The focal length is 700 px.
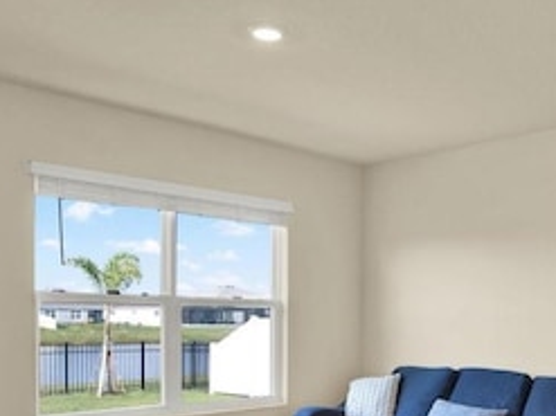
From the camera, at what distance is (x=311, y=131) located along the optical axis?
16.4 ft

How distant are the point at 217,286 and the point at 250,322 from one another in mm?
409

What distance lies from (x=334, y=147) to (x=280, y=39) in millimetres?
2010

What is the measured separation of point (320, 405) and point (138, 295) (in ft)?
5.35

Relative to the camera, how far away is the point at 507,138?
4.84 meters

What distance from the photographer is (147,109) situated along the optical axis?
4.71 m

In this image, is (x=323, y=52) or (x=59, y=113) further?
(x=59, y=113)

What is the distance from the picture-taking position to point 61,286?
4.46 m

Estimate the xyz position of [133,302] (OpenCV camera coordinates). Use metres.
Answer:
(-0.88, 0.62, 4.70)

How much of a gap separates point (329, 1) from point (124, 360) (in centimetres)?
270

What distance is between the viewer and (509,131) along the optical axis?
4682 mm

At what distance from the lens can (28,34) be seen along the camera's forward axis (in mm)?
3660

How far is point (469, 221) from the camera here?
5024 mm

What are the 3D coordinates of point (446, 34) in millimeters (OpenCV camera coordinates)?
(777, -778, 3249)

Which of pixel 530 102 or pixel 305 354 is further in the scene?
pixel 305 354

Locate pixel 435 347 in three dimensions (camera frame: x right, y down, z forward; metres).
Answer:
(1.18, 1.05, 5.12)

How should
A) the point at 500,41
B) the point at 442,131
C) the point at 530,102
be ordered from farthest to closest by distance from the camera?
the point at 442,131
the point at 530,102
the point at 500,41

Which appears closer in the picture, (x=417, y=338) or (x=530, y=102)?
(x=530, y=102)

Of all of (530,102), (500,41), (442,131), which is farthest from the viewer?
(442,131)

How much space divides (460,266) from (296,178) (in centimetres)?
142

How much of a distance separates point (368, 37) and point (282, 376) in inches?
111

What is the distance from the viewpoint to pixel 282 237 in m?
5.46

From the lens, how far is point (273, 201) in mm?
5321
